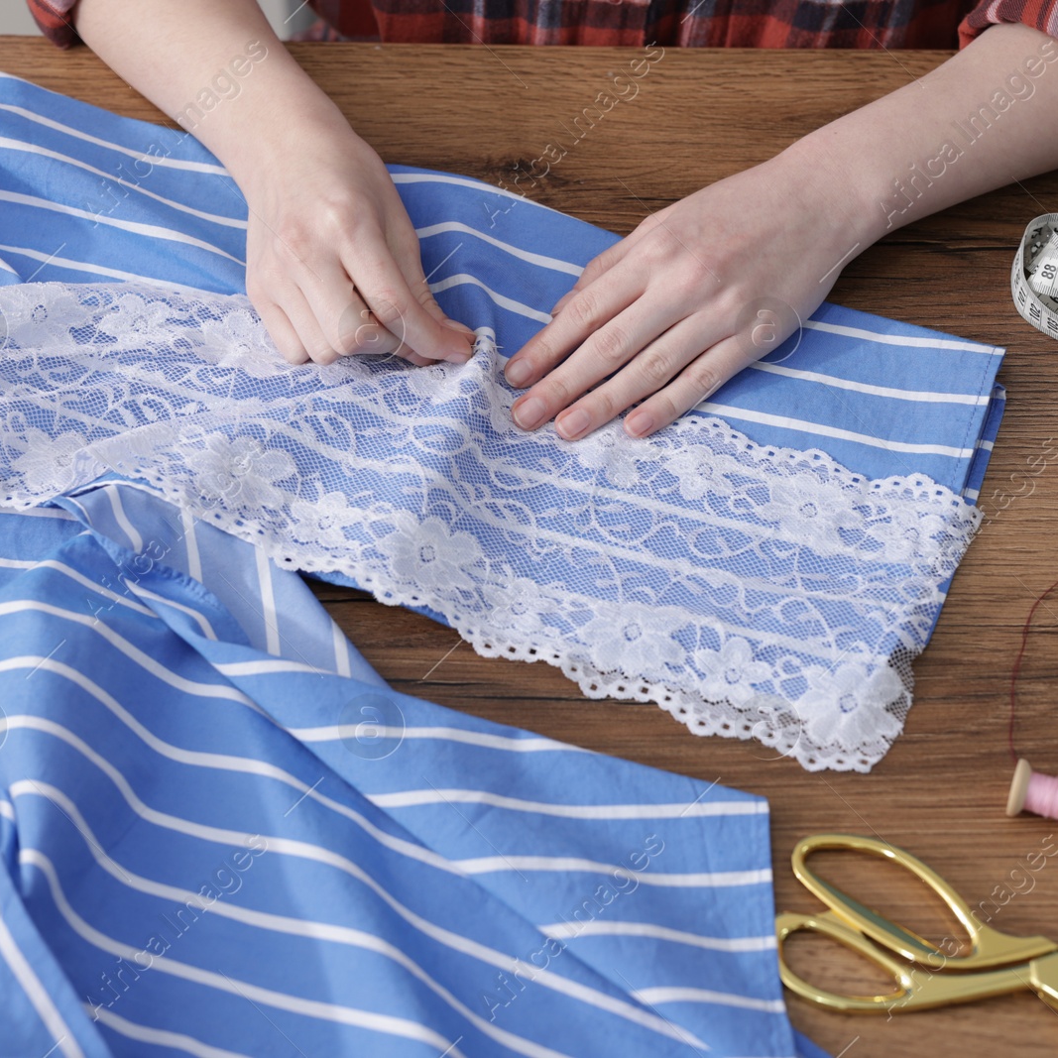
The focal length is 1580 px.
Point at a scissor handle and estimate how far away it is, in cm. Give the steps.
Location: (902, 936)
Edges: (791, 860), (1026, 962)
Apparent size = √((1026 − 791)² + (962 − 860)²) = 256 px
Real size ≈ 9.5 cm
Distance = focal length × real size ÷ apparent size = 1580 × 9.5 ÷ 256 = 58.6 cm
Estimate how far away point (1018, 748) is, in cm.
64.0
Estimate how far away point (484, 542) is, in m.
0.687
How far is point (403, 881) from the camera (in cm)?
60.5
